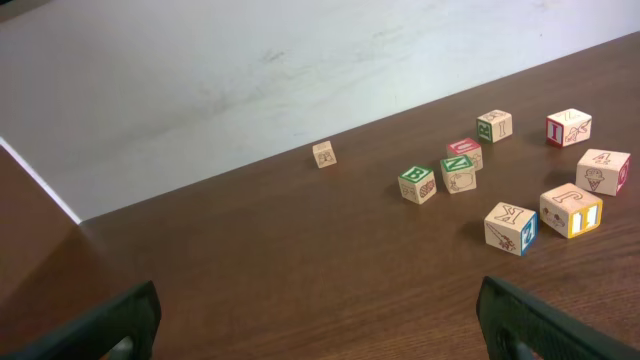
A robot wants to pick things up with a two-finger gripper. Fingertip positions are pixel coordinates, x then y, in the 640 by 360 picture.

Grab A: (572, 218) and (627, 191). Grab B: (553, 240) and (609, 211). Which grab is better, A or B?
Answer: B

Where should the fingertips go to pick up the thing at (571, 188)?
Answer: [[520, 214], [625, 223]]

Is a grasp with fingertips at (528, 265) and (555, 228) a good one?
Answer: No

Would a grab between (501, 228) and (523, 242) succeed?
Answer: No

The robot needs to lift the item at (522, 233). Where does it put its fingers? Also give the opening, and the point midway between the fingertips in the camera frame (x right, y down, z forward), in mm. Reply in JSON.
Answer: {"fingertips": [[480, 228], [542, 248]], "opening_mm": 53, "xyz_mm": [168, 51, 287]}

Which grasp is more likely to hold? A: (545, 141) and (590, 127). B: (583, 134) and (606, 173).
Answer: A

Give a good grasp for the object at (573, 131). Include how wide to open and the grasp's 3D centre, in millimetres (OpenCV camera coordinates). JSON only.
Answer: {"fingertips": [[541, 145], [595, 124]], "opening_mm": 68, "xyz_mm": [292, -54, 379]}

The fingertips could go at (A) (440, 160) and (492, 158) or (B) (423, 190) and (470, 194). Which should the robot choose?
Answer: A

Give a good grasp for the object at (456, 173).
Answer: [[431, 169], [502, 166]]

